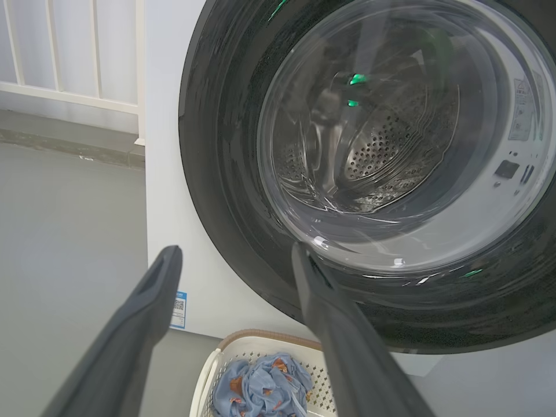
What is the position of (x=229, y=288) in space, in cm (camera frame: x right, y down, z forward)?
(-8.3, 13.6, 48.6)

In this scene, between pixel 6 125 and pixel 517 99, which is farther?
pixel 6 125

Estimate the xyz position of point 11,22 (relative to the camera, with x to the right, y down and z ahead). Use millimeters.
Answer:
(-977, -689, 905)

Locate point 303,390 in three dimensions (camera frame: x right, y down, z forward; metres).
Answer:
(0.036, 0.273, 0.444)

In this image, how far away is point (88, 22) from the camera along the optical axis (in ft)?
3.019

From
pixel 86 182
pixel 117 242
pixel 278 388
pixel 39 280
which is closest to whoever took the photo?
pixel 278 388

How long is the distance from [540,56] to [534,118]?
0.071 metres

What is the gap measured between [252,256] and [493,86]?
0.351m

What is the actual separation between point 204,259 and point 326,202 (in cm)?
20.9

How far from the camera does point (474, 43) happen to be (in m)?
0.320

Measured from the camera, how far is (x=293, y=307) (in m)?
0.393

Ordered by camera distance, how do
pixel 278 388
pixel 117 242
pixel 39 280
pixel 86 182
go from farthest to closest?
1. pixel 86 182
2. pixel 117 242
3. pixel 39 280
4. pixel 278 388

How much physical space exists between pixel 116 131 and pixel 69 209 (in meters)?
0.501

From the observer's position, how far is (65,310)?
540 millimetres

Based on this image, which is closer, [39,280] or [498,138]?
[498,138]

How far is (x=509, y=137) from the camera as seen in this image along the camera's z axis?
36.9cm

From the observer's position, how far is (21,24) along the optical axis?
915mm

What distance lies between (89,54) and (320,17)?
3.527 ft

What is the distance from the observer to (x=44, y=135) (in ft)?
3.483

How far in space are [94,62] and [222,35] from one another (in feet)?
3.330

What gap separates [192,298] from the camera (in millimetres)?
502

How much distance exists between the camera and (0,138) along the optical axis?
1.046m

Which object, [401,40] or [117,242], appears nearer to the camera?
[401,40]
